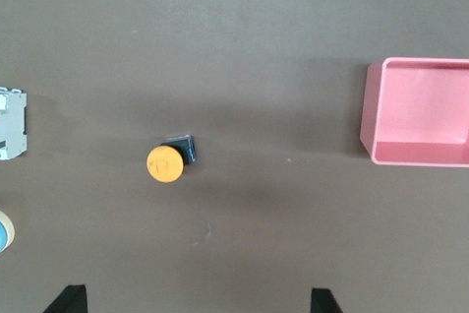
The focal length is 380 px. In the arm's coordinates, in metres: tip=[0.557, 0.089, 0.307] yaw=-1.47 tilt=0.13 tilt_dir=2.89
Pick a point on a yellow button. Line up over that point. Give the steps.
Yellow button: pixel (164, 161)
Spot straight below the gripper: (228, 145)
Offset right in the picture ≈ -0.064 m
Offset up in the picture ≈ -0.001 m
Picture right, in the arm's axes = (cos(yaw), sin(yaw)) = (cos(-1.47), sin(-1.47)) = (0.101, -0.995)
Picture up, in the arm's axes = (-sin(yaw), cos(yaw)) = (0.995, 0.101)
Move = offset right × picture right + offset up × picture up = -0.064 × (0.101, -0.995) + (-0.001) × (0.995, 0.101) = (-0.007, 0.064) m
New position = tip + move = (0.557, 0.089) + (-0.007, 0.064) = (0.550, 0.153) m
Distance to move = √((-0.007)² + 0.064²) = 0.064 m
Lined up before the move (within 0.02 m)? 0.064 ≥ 0.02, so no
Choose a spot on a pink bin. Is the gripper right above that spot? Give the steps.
Pink bin: pixel (434, 112)
Spot straight below the gripper: (228, 145)
Offset right in the picture ≈ 0.245 m
Offset up in the picture ≈ 0.041 m
Picture right, in the arm's axes = (cos(yaw), sin(yaw)) = (cos(-1.47), sin(-1.47)) = (0.101, -0.995)
Picture up, in the arm's axes = (-sin(yaw), cos(yaw)) = (0.995, 0.101)
Move = offset right × picture right + offset up × picture up = 0.245 × (0.101, -0.995) + 0.041 × (0.995, 0.101) = (0.066, -0.240) m
New position = tip + move = (0.557, 0.089) + (0.066, -0.240) = (0.623, -0.151) m
Distance to move = √(0.066² + (-0.240)²) = 0.249 m
Lined up (within 0.02 m)? 0.249 ≥ 0.02, so no
